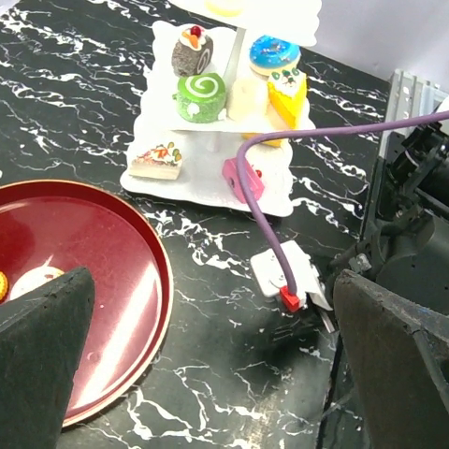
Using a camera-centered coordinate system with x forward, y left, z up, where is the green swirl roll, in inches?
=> (18.2, 0.7, 6.1)
